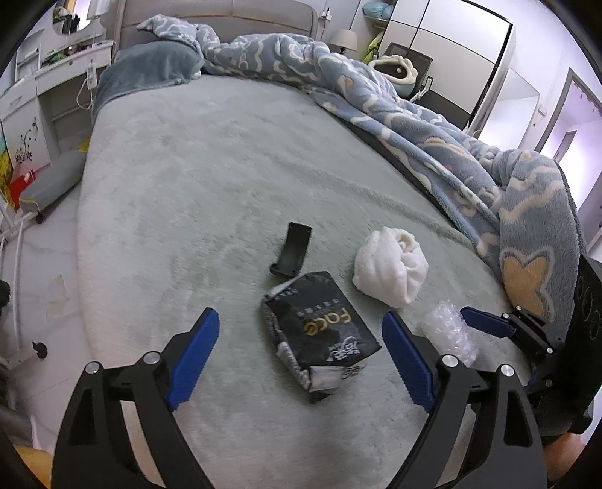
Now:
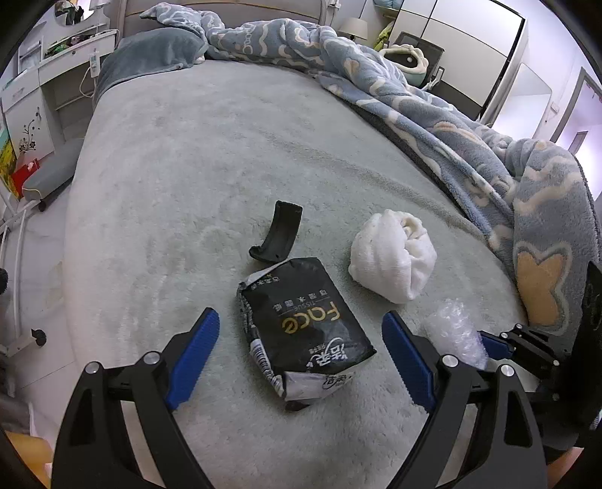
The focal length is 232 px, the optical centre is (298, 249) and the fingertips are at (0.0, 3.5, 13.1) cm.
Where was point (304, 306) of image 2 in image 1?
[321, 312]
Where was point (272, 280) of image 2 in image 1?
[292, 292]
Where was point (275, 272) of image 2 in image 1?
[294, 285]
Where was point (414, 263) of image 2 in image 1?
[409, 272]
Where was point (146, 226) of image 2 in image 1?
[167, 244]
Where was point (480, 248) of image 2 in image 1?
[469, 255]
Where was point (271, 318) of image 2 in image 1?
[295, 323]
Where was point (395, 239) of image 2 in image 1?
[392, 253]
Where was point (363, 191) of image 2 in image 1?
[361, 209]
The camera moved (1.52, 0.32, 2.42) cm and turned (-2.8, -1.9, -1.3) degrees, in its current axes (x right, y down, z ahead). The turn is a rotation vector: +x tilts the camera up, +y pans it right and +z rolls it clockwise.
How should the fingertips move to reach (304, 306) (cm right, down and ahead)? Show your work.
In image 1: (321, 312)
Lens distortion: small
Without the rotation = (321, 312) rotated by (2.8, 1.9, 1.3) degrees = (327, 301)
Disparity in x = 327 − 304 = 23 px
Pixels from centre = 327 − 298 = 29 px
Depth = (focal length × move right − pixels from centre × move ahead) / disparity = (232 × 1.52 − 29 × 2.42) / 23 = (352.64 − 70.18) / 23 = 282.46 / 23 = 12.3 cm
Right of the camera = (x − centre x) × depth / focal length = (304 − 298) × 12.3 / 232 = 0.3 cm
Down from the camera = (y − centre y) × depth / focal length = (306 − 249) × 12.3 / 232 = 3.0 cm
Offset = (right, down, depth) − fingertips = (0.3, 3.0, 12.3) − (0.0, 3.5, 13.1) = (0.3, -0.5, -0.8) cm
Would closing now pinch that exact spot? yes
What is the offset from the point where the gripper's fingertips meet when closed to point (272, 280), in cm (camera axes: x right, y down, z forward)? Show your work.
In image 1: (292, 292)
Lens distortion: small
Without the rotation = (292, 292) rotated by (2.8, 1.9, 1.3) degrees = (299, 280)
Disparity in x = 299 − 272 = 27 px
Pixels from centre = 299 − 298 = 1 px
Depth = (focal length × move right − pixels from centre × move ahead) / disparity = (232 × 1.52 − 1 × 2.42) / 27 = (352.64 − 2.42) / 27 = 350.22 / 27 = 13.0 cm
Right of the camera = (x − centre x) × depth / focal length = (272 − 298) × 13.0 / 232 = -1.5 cm
Down from the camera = (y − centre y) × depth / focal length = (280 − 249) × 13.0 / 232 = 1.7 cm
Offset = (right, down, depth) − fingertips = (-1.5, 1.7, 13.0) − (0.0, 3.5, 13.1) = (-1.5, -1.8, -0.1) cm
Would closing now pinch that exact spot? maybe
